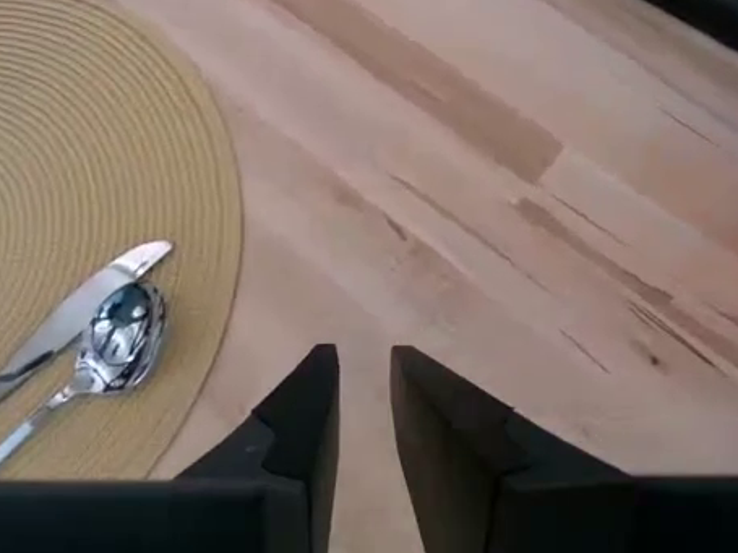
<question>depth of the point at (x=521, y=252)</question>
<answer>26.6 cm.</answer>
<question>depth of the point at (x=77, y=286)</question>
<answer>25.8 cm.</answer>
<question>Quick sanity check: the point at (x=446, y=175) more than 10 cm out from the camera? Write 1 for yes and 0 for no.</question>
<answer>1</answer>
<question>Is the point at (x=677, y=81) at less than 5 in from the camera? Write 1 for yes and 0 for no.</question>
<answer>0</answer>
